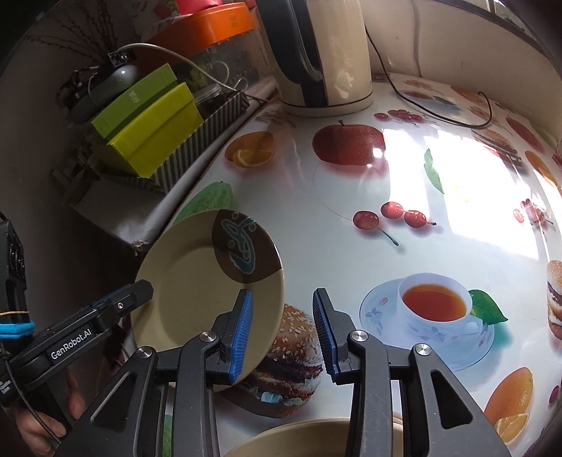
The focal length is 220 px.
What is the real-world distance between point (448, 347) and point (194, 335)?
178mm

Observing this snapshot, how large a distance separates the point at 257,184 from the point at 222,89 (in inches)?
9.75

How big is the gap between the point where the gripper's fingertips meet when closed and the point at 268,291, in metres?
0.01

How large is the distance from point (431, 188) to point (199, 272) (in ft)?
0.70

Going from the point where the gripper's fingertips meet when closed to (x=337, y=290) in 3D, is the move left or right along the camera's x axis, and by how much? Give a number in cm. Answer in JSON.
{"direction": "right", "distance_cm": 3.6}

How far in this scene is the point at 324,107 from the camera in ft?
0.77

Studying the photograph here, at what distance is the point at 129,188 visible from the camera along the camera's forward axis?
314 millimetres

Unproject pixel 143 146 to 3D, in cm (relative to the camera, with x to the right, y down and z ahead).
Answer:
(-19.1, -12.8, 23.5)

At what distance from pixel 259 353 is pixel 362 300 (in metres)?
0.07

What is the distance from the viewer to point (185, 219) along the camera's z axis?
183 millimetres

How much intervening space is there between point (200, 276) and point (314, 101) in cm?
23.8

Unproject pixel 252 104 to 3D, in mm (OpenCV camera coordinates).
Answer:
(-52, -248, 343)

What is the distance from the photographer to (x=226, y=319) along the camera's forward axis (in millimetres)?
90

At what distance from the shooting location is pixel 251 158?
23.4 cm

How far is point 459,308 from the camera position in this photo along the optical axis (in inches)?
4.06

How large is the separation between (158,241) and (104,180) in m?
0.46

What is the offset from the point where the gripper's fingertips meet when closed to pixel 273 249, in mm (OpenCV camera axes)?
(-6, -29, 13)

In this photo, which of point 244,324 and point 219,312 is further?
point 219,312

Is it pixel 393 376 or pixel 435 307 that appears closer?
pixel 393 376

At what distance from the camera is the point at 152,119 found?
0.23 metres

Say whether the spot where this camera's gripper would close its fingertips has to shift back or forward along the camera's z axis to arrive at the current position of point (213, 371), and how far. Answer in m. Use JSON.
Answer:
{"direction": "back", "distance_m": 0.067}

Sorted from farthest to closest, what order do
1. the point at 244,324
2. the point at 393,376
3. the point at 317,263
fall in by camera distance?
the point at 317,263, the point at 244,324, the point at 393,376

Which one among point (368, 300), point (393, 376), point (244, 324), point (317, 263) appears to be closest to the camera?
point (393, 376)

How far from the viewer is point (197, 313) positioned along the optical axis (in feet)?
0.49

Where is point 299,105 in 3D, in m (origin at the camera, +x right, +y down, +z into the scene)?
(0.025, -0.177, 0.248)

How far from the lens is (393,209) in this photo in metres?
0.15
